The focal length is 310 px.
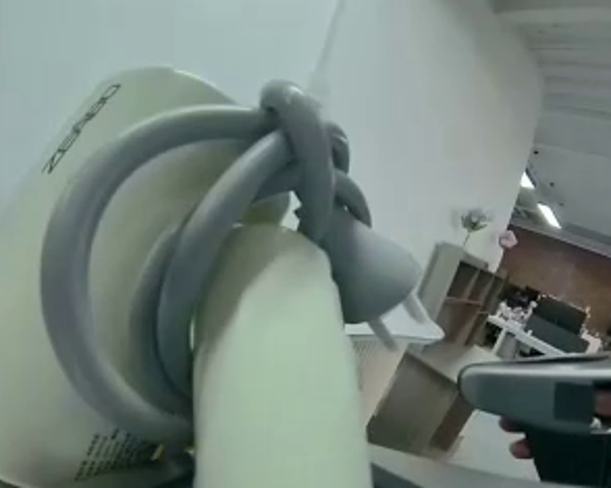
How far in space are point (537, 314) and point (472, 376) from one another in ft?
13.345

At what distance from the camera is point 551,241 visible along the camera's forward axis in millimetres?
4616

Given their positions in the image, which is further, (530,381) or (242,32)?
(242,32)

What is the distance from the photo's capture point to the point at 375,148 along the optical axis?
1.192 meters

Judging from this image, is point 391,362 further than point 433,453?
No

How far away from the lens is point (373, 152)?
3.902 feet

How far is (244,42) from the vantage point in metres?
0.813

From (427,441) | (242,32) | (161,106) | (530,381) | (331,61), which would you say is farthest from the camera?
(427,441)

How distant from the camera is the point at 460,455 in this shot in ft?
5.564

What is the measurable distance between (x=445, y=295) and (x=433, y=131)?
787 mm

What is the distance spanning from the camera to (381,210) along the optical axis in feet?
4.248

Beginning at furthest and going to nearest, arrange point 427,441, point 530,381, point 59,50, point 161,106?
point 427,441 → point 59,50 → point 530,381 → point 161,106

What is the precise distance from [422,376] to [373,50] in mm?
1491

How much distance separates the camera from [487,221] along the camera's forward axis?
155.4cm

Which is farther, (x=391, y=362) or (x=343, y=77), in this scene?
(x=343, y=77)

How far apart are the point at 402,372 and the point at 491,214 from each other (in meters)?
0.966

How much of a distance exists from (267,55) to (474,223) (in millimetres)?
1280

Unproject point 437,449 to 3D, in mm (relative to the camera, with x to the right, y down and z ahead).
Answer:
(872, 1274, 1672)

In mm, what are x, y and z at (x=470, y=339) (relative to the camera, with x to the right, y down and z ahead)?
(1145, 625, 1976)

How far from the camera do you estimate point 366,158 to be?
1178 mm

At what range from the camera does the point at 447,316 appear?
1726 mm

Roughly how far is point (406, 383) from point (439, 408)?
22.9 centimetres

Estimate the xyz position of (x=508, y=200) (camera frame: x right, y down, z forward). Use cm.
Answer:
(140.1, -33.1, 202.6)
